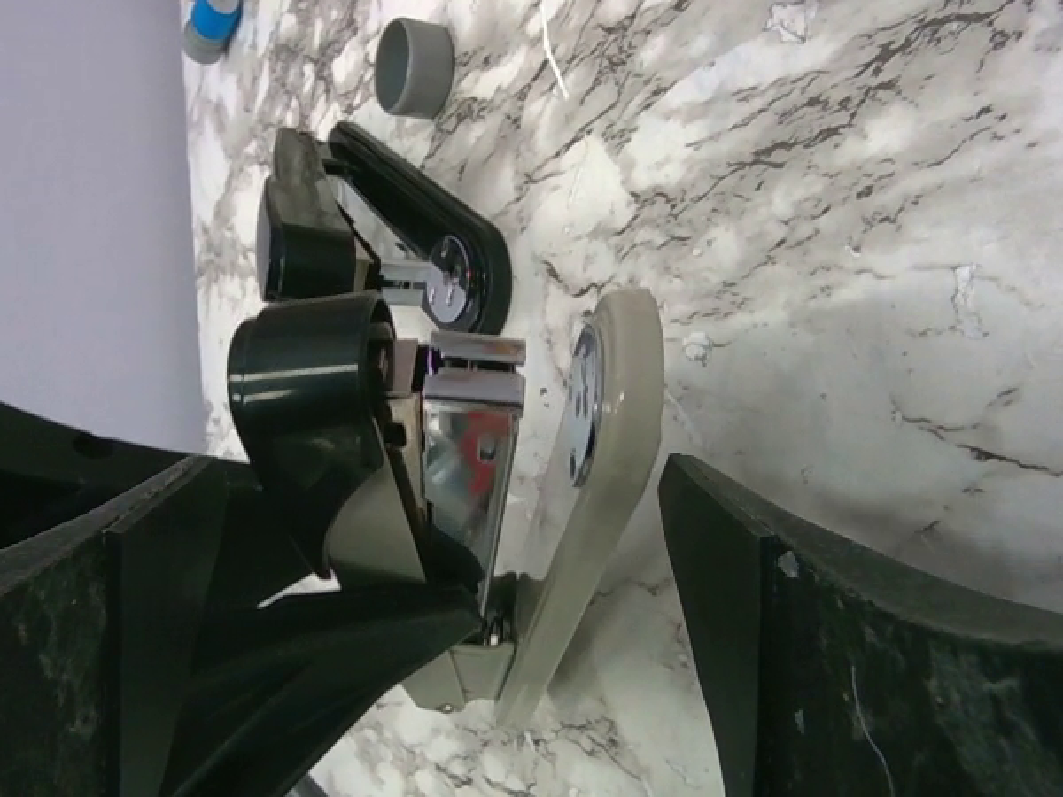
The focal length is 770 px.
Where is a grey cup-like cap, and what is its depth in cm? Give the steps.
Pixel: (413, 57)
Edge pixels: (408, 116), (420, 21)
Apparent size = √((420 - 408)² + (116 - 21)²) = 96 px
True size ≈ 3.1 cm
Depth = focal length × true size / apparent size = 770 × 3.1 / 96 = 24.9 cm
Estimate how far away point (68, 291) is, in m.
0.670
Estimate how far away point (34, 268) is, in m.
0.658
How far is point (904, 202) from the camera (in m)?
0.131
